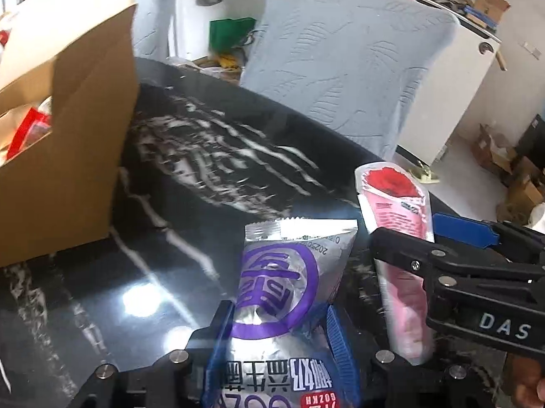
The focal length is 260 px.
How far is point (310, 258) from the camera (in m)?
0.107
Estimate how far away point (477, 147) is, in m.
1.611
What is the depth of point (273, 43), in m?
0.455
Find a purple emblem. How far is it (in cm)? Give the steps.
Position in the image: (269, 282)
Edges: (239, 286), (314, 298)
Size in the image = √((314 - 239)² + (298 - 286)²) = 76 px
Real size ≈ 3.0 cm
Distance from the camera = focal length · real size / size in the image = 260 · 3.0 / 76 = 10.3 cm
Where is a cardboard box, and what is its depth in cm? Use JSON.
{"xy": [92, 105], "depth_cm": 11.6}
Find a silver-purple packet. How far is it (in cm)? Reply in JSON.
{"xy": [281, 401], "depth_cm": 7.0}
